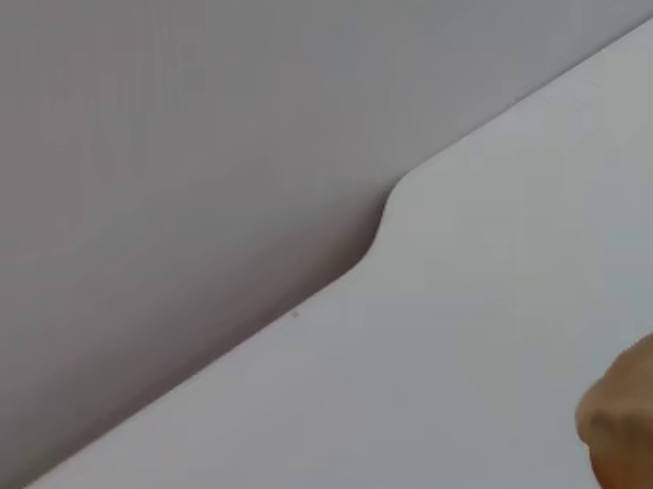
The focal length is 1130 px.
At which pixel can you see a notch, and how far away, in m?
(390, 209), 0.433 m

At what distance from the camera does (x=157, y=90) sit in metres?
0.324

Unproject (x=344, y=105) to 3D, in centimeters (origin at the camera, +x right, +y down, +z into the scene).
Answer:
(0.6, -4.8, 39.3)

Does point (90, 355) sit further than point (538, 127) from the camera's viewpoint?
No

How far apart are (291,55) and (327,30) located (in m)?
0.015

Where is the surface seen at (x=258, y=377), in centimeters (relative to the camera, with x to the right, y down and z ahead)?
(-2.2, 4.4, 37.4)

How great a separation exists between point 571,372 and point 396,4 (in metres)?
0.136

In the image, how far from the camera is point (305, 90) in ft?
1.225

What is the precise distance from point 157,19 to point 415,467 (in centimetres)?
15.5

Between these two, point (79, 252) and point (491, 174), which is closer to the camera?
point (79, 252)

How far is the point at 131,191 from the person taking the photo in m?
0.338

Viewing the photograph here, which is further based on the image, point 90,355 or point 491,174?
point 491,174

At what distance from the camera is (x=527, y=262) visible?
0.415 meters

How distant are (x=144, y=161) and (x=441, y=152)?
158 mm

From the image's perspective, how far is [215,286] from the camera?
395 millimetres

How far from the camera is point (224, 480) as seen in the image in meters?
0.345

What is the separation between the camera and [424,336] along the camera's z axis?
38.8 centimetres

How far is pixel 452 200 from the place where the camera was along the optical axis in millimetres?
437
